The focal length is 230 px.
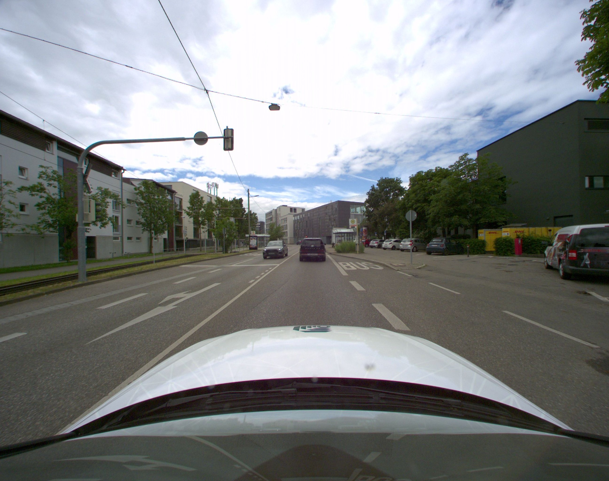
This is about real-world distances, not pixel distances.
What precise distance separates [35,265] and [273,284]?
2269 centimetres

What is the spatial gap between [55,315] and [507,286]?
11515 millimetres

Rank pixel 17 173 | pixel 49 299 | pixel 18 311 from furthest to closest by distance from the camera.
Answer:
pixel 17 173
pixel 49 299
pixel 18 311

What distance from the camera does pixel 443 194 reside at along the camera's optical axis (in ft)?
67.4

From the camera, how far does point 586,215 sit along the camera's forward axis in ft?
57.5

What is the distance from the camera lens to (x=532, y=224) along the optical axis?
2114cm

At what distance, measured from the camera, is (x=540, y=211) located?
2041 centimetres

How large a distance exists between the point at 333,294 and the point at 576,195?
78.0 feet

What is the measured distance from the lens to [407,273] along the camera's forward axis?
31.4 ft

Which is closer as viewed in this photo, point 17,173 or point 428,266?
point 428,266

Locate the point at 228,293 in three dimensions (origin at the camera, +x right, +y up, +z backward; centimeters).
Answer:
(-233, -155, -664)

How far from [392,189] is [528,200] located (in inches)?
807

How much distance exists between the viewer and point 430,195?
1005 inches

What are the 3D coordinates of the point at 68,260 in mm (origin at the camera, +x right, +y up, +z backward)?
(-20223, -1779, -19194)

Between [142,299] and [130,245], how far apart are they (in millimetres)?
31103

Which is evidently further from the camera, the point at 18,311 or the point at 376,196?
the point at 376,196

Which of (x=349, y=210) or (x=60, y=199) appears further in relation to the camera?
(x=349, y=210)

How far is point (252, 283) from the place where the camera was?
8156mm

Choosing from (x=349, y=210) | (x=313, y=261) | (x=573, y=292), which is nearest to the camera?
(x=573, y=292)

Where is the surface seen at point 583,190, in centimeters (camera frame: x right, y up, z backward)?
(2112, 368, -1754)

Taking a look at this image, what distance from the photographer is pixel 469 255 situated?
17.8 metres

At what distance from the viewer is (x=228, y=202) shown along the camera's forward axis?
45.2 metres

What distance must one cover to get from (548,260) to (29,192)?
3340 centimetres
